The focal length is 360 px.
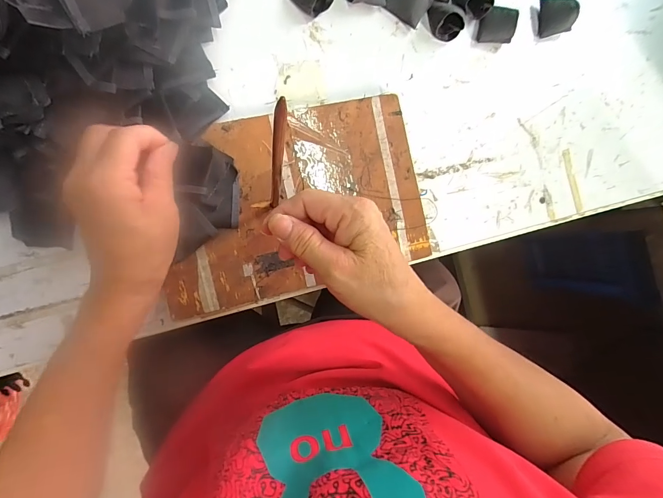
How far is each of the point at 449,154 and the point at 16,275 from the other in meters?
0.45

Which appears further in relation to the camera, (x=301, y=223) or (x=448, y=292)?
(x=448, y=292)

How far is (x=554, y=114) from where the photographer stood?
0.43m

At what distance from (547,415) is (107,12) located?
420 millimetres

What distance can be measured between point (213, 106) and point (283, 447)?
30.2 cm

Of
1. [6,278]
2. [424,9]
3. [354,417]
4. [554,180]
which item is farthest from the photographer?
[554,180]

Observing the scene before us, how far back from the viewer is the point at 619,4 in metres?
0.44

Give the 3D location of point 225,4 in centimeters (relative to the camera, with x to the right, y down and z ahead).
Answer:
(-10.8, -24.8, 35.3)

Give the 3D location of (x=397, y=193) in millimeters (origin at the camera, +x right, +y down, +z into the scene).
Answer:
(69, -59, 377)

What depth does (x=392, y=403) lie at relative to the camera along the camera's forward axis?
0.27 m

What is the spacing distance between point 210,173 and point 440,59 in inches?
11.19

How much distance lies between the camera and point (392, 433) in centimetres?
24.1

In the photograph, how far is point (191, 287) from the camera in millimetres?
336

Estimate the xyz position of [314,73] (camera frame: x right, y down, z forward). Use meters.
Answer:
(-0.019, -0.185, 0.373)

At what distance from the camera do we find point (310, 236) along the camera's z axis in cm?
22.2

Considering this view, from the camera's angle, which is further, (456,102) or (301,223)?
(456,102)

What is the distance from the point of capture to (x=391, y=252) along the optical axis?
0.711ft

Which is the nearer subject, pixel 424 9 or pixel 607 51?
pixel 424 9

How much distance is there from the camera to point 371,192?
14.63 inches

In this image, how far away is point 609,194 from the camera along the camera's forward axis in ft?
1.43

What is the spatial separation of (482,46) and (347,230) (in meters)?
0.33

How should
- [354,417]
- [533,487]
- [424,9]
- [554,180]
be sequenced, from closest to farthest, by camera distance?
[533,487] < [354,417] < [424,9] < [554,180]

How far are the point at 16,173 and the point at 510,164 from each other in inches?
19.16
